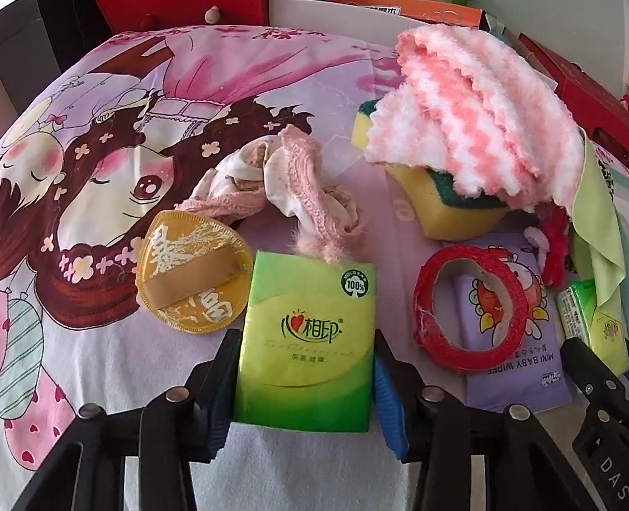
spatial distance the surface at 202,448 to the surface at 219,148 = 16.4 cm
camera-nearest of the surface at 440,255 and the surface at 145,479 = the surface at 145,479
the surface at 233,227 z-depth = 14.0 cm
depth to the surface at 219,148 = 17.4 cm
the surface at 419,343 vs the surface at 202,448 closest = the surface at 202,448
